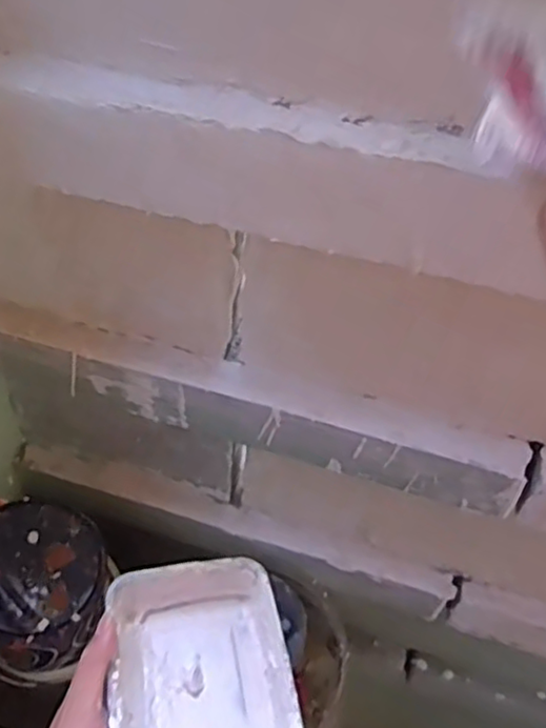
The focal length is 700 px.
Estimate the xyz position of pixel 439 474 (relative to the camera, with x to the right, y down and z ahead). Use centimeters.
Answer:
(15.2, 10.3, 65.4)

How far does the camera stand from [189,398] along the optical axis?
2.261 ft

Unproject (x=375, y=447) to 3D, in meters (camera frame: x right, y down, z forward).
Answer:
(0.094, 0.078, 0.654)

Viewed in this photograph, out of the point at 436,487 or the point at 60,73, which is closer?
the point at 60,73

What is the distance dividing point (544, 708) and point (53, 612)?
0.76 meters

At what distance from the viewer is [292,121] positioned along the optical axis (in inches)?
17.90

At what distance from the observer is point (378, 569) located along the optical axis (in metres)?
0.85

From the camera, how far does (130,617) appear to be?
0.50 meters

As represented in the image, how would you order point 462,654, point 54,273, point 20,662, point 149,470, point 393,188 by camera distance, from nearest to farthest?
point 393,188 → point 54,273 → point 20,662 → point 149,470 → point 462,654

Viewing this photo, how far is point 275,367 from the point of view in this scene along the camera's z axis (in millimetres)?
680

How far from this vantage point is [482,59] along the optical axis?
13.88 inches

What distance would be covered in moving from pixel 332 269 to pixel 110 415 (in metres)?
0.38

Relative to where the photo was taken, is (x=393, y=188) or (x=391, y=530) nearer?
(x=393, y=188)

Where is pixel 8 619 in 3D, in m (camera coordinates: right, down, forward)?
(-0.264, 0.255, 0.671)

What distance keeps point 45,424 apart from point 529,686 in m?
0.79

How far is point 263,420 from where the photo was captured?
0.67 metres

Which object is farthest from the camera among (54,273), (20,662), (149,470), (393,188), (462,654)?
(462,654)

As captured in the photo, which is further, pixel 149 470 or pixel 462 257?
pixel 149 470

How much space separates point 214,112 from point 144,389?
1.053ft

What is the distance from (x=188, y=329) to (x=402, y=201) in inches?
11.07

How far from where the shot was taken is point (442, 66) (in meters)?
0.43

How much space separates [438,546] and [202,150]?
574 millimetres

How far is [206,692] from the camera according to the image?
46.7 centimetres
